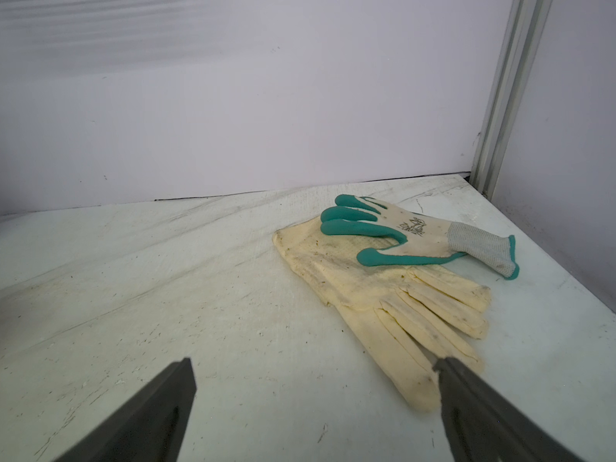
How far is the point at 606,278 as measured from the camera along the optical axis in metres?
0.28

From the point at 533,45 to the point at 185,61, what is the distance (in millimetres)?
496

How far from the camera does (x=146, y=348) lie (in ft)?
0.82

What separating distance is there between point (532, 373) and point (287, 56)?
0.44m

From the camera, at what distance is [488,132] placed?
43.8 centimetres

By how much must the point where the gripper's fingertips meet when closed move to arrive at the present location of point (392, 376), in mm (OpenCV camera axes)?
(65, 57, 108)

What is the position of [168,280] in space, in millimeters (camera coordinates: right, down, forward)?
(-171, 56, 322)

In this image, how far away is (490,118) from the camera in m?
0.43

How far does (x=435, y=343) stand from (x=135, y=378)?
259 mm

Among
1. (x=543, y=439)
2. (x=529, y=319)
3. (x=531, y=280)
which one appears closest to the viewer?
(x=543, y=439)

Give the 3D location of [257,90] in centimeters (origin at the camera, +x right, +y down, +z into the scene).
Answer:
(-7.8, -20.4, 40.1)

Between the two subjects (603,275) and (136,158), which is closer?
(603,275)

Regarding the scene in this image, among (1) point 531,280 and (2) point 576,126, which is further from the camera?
(2) point 576,126

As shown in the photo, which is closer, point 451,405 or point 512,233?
point 451,405

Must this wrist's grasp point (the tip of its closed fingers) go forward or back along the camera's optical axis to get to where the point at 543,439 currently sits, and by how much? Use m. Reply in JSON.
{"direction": "back", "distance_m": 0.034}

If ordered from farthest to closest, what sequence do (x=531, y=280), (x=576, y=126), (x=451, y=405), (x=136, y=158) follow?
(x=136, y=158) → (x=576, y=126) → (x=531, y=280) → (x=451, y=405)

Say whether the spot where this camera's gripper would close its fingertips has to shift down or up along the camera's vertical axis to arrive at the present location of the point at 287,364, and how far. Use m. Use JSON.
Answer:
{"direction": "down", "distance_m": 0.060}

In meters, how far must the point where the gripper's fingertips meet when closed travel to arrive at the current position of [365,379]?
0.14

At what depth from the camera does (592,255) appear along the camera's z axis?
29.8cm

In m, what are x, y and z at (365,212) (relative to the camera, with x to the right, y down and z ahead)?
(0.081, -0.024, 0.362)

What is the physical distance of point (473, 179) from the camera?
48.7 cm

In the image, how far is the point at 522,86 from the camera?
379 mm

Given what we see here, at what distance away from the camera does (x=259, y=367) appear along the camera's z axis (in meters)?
0.23

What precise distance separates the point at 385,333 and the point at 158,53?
453mm

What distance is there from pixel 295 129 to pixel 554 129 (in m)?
0.36

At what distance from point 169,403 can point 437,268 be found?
279 millimetres

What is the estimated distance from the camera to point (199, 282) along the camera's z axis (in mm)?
316
